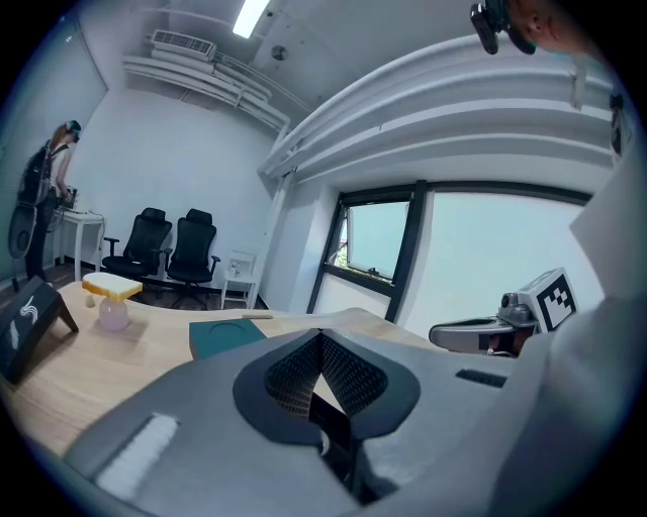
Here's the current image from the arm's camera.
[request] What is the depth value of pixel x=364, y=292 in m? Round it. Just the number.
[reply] 1.4
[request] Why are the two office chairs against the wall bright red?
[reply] They are not red; they are black.
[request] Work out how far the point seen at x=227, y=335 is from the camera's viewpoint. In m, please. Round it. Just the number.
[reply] 0.3
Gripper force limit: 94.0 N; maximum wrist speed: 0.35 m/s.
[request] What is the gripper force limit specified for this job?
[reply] 94.0 N
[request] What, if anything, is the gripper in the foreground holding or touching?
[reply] The gripper does not appear to be holding anything between its fingers.
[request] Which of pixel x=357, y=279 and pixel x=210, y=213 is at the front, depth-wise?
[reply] pixel x=357, y=279
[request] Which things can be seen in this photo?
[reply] The photo shows a wooden table with several items on it, two office chairs, a small white stool, a window, ceiling pipes, people and gripper hardware.
